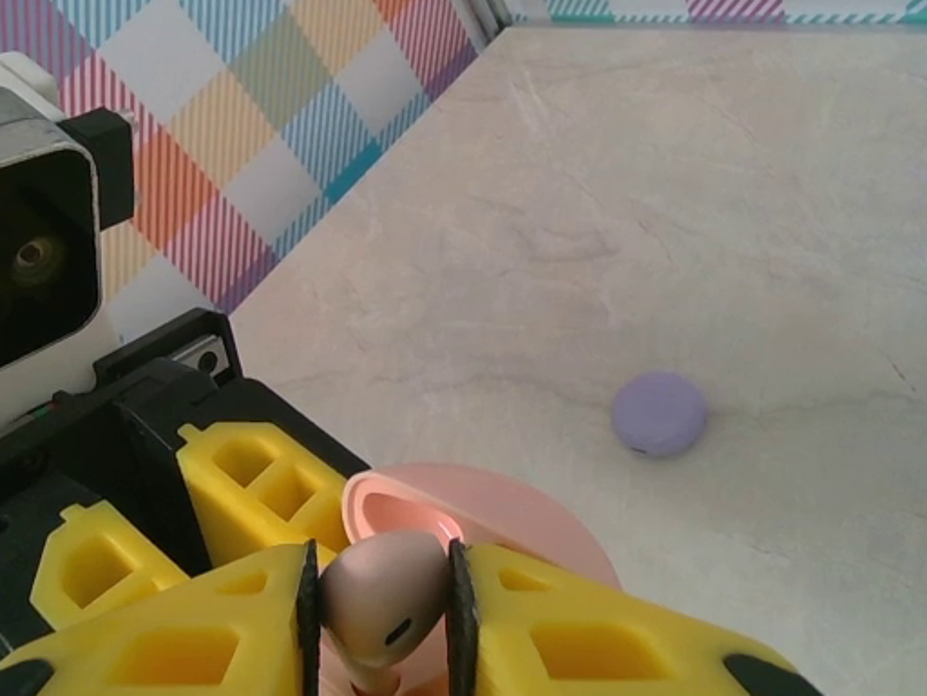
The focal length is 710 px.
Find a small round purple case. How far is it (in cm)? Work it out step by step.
Position in the image: (659, 408)
Endpoints: (612, 414), (705, 414)
Size in pixels = 705 − 612 = 93 px
Actual size ≈ 4.7 cm
Distance = focal length × actual size ÷ size in pixels = 710 × 4.7 ÷ 93 = 35.9 cm
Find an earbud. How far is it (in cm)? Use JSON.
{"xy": [386, 586], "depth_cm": 8.1}
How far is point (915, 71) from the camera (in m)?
0.464
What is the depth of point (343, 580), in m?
0.082
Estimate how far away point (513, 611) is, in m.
0.070
